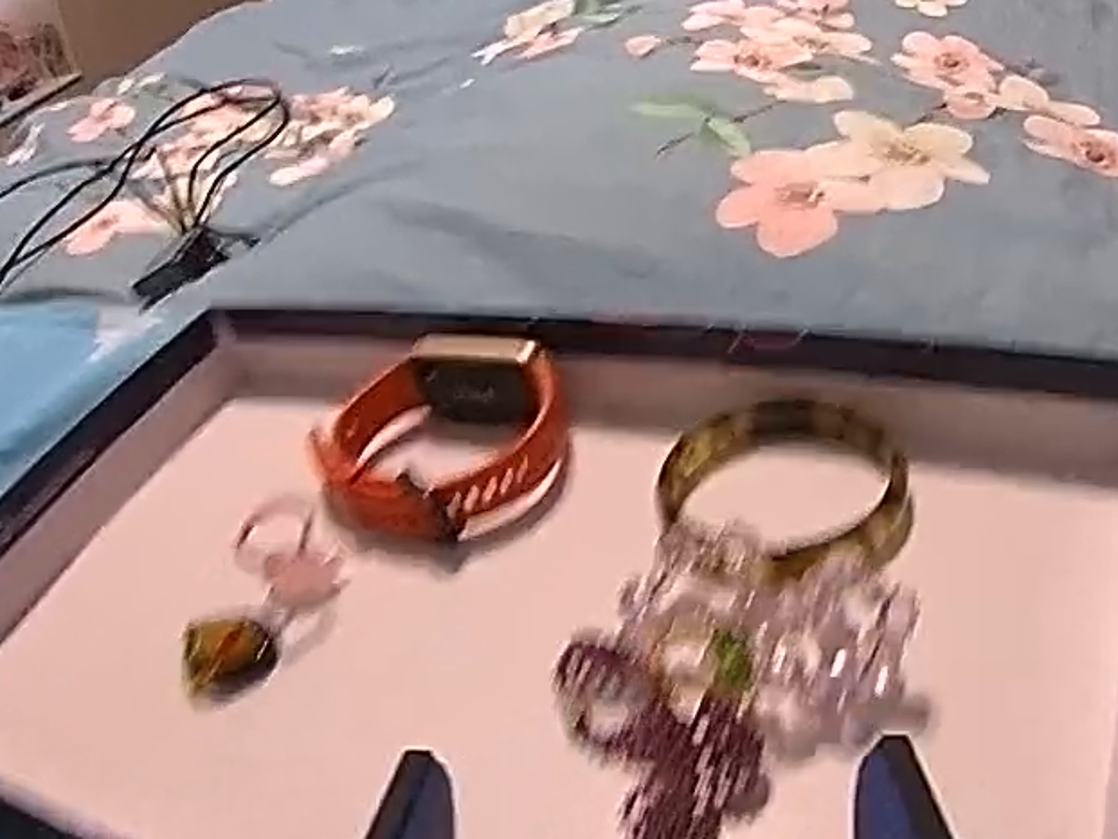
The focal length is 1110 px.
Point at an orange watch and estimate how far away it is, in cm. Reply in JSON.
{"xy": [477, 384], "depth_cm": 31.2}
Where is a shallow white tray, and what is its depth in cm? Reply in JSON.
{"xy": [27, 668], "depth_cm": 27.1}
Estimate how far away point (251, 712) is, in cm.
24.8
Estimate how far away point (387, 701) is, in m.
0.24
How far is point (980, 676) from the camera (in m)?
0.22
